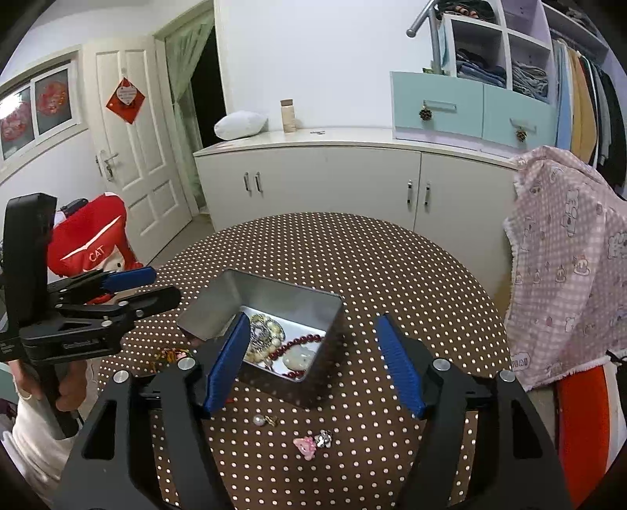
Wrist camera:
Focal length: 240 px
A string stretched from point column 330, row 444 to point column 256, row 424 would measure 7 cm.
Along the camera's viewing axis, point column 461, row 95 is 63 cm out.
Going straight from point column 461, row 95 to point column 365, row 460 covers 105 cm.
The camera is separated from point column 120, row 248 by 79 cm.
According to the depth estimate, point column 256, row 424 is 18 cm from the camera.
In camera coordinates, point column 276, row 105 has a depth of 130 cm.
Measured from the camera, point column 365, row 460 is 15 cm away.
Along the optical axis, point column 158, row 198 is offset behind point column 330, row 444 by 160 cm.
